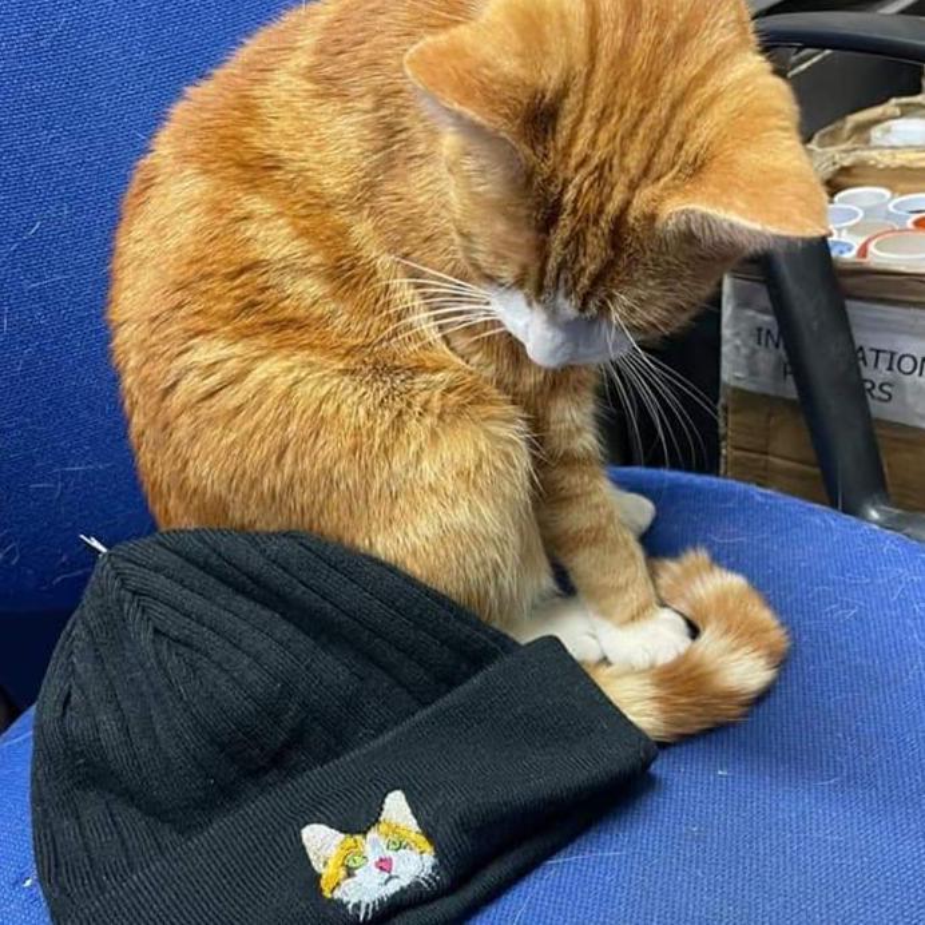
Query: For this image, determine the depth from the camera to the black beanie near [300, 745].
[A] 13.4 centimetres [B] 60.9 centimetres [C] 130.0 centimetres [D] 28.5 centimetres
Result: B
